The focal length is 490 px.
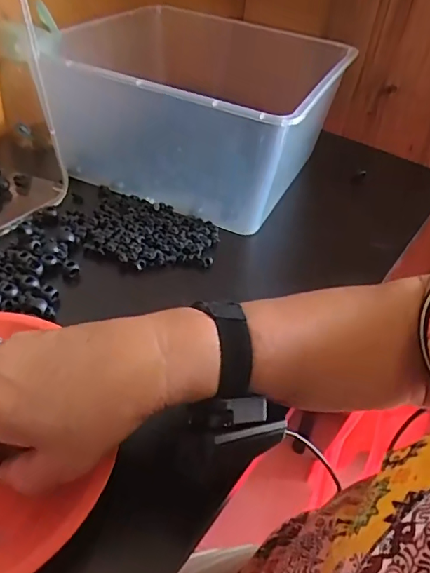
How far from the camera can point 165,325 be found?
0.915 ft

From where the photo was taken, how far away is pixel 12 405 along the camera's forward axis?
0.24 meters

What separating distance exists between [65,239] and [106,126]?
12.8 cm

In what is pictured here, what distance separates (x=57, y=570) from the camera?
0.29m

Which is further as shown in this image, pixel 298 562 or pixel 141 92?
pixel 141 92

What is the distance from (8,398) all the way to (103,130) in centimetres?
34.2

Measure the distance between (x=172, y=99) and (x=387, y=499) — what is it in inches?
13.96

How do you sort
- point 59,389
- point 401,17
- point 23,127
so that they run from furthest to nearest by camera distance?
point 401,17 → point 23,127 → point 59,389

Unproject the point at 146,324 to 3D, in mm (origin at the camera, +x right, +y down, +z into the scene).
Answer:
(-38, 21, 280)

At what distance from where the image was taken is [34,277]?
0.43 metres

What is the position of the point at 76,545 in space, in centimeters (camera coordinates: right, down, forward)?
(-8.1, 15.2, 29.9)

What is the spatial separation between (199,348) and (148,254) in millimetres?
213

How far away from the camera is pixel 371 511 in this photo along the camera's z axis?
0.21 metres

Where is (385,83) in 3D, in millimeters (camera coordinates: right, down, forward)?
(246, -294, 697)

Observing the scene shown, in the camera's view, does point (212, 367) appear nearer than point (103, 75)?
Yes

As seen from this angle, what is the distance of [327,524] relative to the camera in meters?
0.29

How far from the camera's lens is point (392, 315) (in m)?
0.32

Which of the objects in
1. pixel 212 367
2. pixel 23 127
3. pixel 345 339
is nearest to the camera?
pixel 212 367

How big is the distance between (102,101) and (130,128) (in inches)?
1.41

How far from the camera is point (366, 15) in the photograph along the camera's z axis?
30.48 inches

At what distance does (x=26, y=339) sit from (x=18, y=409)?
0.131 ft

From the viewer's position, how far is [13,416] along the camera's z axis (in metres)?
0.24

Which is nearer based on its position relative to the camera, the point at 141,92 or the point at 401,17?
the point at 141,92
